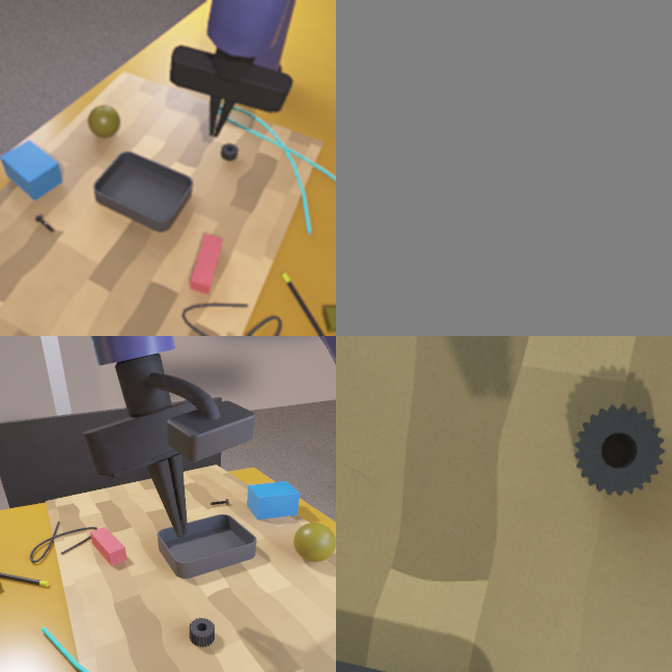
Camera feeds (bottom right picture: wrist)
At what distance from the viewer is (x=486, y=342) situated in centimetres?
22.3

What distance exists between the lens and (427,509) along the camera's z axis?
0.756ft

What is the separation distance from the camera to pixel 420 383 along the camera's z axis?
22.7 cm

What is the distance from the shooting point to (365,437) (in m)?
0.231
